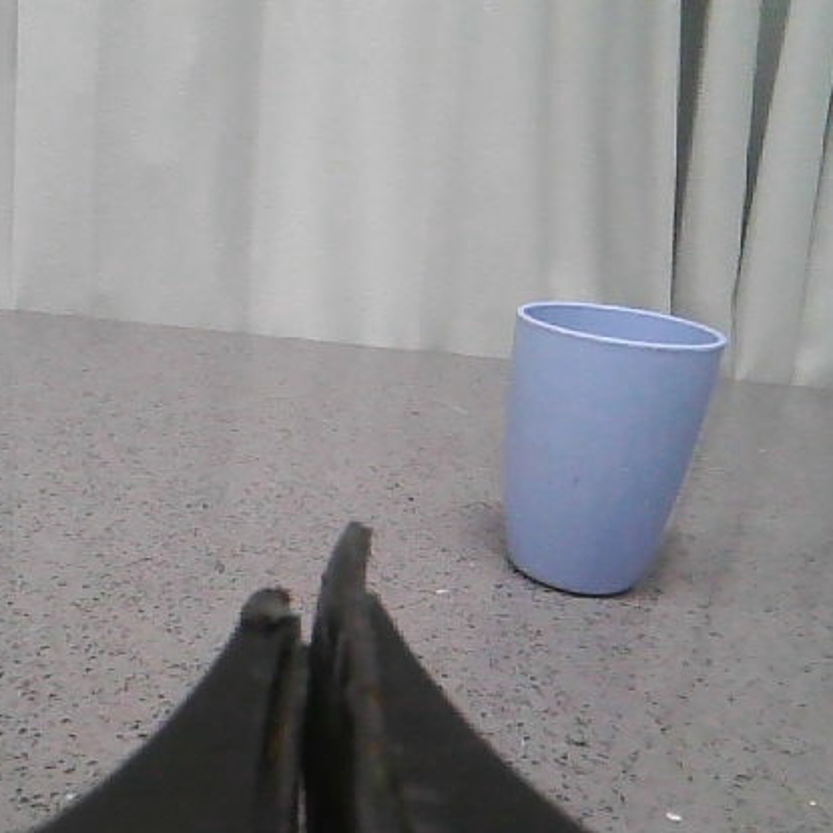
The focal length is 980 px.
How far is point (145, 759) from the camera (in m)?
0.079
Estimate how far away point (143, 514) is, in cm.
42.5
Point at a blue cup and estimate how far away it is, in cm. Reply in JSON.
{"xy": [611, 382], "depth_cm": 35.3}
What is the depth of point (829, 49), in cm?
73.0
